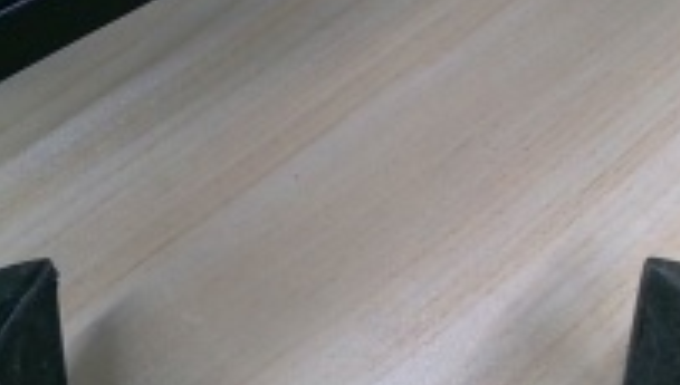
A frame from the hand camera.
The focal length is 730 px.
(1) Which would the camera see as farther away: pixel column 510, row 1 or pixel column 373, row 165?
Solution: pixel column 510, row 1
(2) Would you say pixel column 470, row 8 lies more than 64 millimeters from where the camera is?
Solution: yes
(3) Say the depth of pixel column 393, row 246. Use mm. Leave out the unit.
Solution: 117
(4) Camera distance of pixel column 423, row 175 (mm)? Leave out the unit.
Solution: 124
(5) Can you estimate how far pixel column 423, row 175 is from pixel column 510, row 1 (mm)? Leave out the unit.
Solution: 46
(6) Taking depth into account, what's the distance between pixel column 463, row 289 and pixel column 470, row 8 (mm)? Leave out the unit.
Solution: 61
